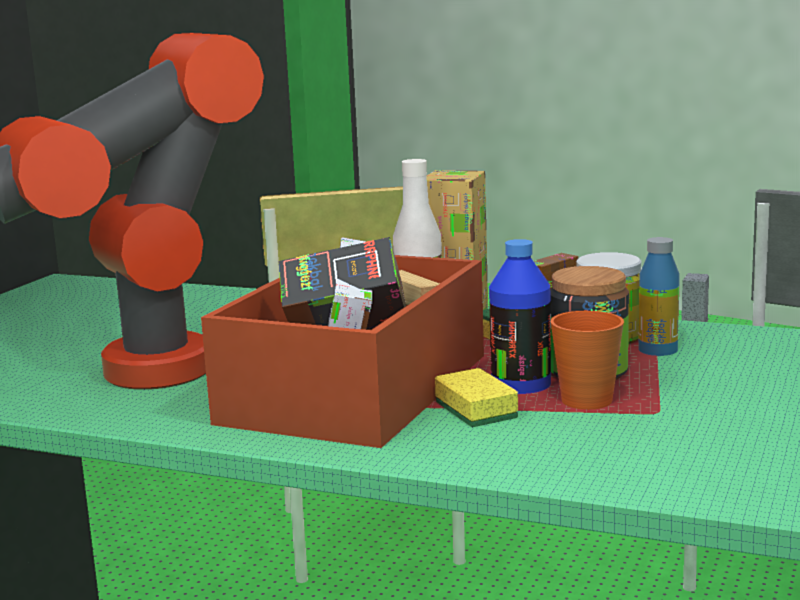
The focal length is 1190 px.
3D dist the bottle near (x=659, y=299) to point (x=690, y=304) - 1.45 m
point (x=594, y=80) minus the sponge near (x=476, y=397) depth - 3.55 m
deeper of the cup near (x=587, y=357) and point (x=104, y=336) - point (x=104, y=336)
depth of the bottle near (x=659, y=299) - 1.41 m
